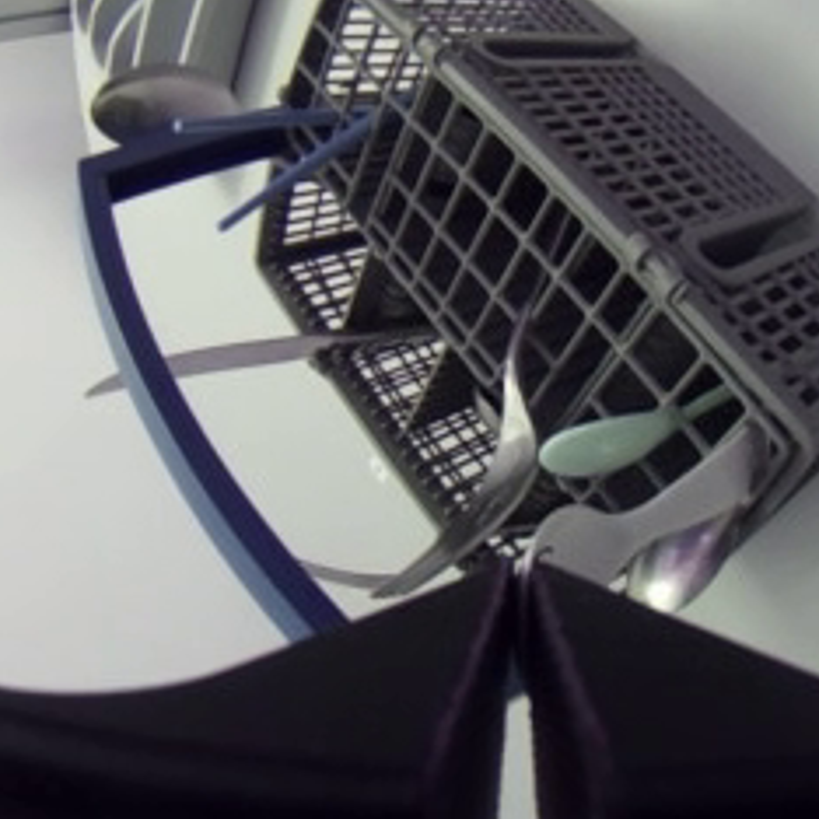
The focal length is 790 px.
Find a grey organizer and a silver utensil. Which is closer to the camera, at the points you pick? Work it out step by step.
Grey organizer: pixel (554, 180), depth: about 19.9 cm
Silver utensil: pixel (250, 355), depth: about 30.2 cm
Comparison: 19.9 < 30.2
Closer to the camera: grey organizer
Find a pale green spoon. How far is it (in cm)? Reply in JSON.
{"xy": [593, 449], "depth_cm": 18.0}
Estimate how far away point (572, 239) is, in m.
0.211
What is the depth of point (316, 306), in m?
0.326
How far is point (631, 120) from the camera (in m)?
0.244
